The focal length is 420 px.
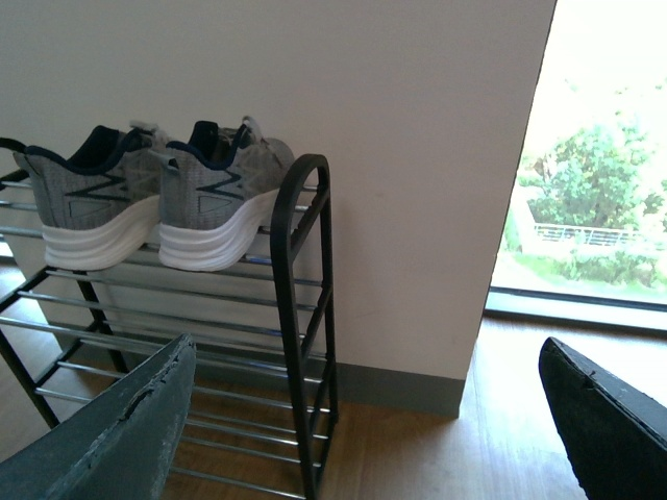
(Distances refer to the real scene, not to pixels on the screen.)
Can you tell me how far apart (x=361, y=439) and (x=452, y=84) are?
25.76 inches

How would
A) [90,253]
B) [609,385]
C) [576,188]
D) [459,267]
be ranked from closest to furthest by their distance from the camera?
[609,385] → [90,253] → [459,267] → [576,188]

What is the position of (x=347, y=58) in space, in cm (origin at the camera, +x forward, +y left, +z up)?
(51.0, -1.7, 24.2)

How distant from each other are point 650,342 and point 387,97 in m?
0.973

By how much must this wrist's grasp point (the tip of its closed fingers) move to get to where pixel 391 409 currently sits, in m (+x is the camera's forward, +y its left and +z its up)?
(0.765, -0.112, -0.302)

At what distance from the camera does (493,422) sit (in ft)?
2.736

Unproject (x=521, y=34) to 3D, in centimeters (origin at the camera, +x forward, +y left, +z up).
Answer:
(46.7, -21.3, 25.0)

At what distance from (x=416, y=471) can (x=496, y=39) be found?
70.4cm

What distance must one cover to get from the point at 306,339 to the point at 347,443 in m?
0.388

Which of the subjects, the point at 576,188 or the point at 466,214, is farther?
the point at 576,188

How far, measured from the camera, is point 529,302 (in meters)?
1.177

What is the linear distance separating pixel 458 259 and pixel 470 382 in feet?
1.283

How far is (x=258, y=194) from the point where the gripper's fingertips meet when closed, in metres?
0.341

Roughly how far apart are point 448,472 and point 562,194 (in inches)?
28.99

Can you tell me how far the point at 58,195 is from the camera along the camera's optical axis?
37.4cm

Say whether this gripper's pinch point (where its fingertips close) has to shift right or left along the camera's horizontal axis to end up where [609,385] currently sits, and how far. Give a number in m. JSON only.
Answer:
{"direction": "right", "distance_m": 0.045}

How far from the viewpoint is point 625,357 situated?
976 millimetres

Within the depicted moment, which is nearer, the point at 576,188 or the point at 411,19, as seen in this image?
the point at 411,19

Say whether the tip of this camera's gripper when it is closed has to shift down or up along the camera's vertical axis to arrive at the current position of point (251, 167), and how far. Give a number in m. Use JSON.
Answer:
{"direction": "up", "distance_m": 0.109}

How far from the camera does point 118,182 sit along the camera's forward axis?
399 mm

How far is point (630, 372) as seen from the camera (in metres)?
0.939

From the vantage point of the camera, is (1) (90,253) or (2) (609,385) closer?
(2) (609,385)

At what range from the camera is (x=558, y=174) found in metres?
1.028

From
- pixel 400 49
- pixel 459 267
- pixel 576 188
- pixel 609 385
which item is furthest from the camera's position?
pixel 576 188

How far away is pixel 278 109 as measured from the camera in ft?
1.817

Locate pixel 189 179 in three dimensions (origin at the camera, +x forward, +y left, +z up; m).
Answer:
(0.365, 0.128, 0.066)

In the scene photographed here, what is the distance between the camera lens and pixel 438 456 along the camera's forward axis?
2.544 ft
